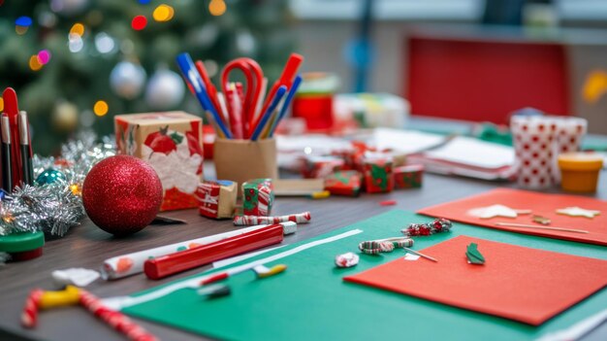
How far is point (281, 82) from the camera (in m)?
1.314
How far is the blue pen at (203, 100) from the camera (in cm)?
130.3
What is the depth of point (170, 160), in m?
1.220
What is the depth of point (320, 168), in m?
1.437
